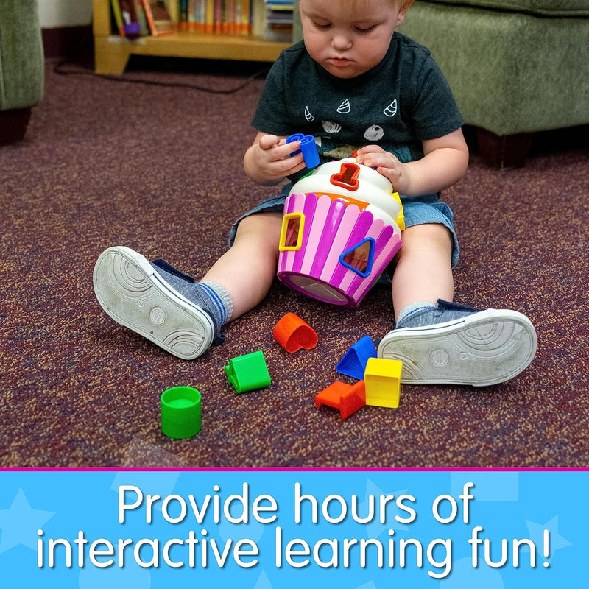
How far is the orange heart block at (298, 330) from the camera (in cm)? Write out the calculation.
Edges: (280, 318), (312, 348)
True size ≈ 4.8 cm
Apparent size = √((312 − 280)² + (348 − 318)²) = 44 px
Focal length ≈ 750 px
Distance = focal length × true size / apparent size = 750 × 4.8 / 44 = 81.8 cm
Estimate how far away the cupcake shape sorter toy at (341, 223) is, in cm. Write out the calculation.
Edges: (348, 157), (347, 306)
True size ≈ 16.4 cm
Apparent size = √((348 − 347)² + (306 − 157)²) = 149 px
Distance = focal length × true size / apparent size = 750 × 16.4 / 149 = 82.6 cm
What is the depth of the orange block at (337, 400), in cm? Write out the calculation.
Edges: (315, 400), (365, 400)
True size ≈ 4.8 cm
Apparent size = 365 − 315 = 50 px
Distance = focal length × true size / apparent size = 750 × 4.8 / 50 = 72.0 cm
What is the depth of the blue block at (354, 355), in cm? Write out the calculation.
Edges: (369, 336), (345, 376)
True size ≈ 4.7 cm
Apparent size = √((369 − 345)² + (376 − 336)²) = 47 px
Distance = focal length × true size / apparent size = 750 × 4.7 / 47 = 75.0 cm
